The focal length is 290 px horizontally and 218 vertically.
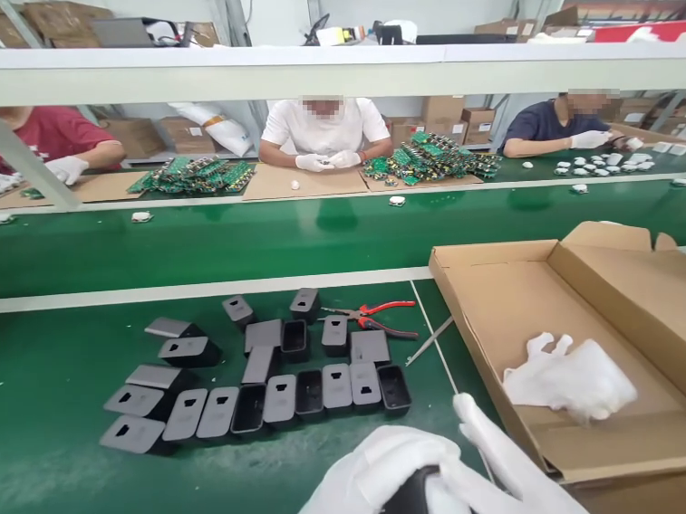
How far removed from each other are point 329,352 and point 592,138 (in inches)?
53.52

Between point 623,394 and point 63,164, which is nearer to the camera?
point 623,394

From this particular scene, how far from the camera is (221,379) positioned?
43.0 centimetres

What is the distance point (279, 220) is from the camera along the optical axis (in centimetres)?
115.8

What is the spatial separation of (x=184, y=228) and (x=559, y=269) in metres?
1.07

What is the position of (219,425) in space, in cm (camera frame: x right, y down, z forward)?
(-12.7, 23.1, 33.4)

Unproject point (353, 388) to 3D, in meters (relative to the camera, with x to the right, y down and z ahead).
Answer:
(0.014, 0.199, 0.353)

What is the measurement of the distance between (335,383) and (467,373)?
0.19 m

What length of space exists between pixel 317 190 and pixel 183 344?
25.82 inches

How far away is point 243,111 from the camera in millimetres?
2712

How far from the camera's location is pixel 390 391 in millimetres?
399

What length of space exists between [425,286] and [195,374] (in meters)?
0.40

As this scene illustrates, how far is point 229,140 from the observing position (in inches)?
112.49

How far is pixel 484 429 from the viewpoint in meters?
0.19

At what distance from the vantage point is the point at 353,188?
88.8 cm

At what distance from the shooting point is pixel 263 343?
0.41 m

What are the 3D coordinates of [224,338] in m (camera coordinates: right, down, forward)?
(-0.183, 0.166, 0.482)

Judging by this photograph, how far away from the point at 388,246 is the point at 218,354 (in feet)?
3.69

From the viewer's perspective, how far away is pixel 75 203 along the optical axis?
2.838ft
